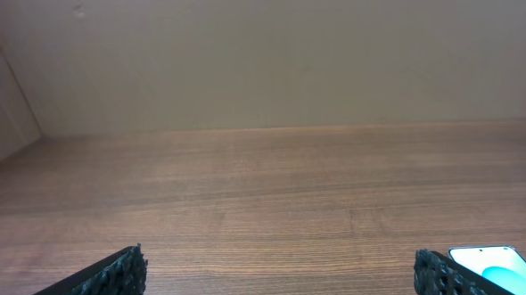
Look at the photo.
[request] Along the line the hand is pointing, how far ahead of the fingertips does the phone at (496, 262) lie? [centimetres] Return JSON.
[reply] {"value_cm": 14.4}
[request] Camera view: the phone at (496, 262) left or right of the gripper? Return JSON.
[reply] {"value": "right"}
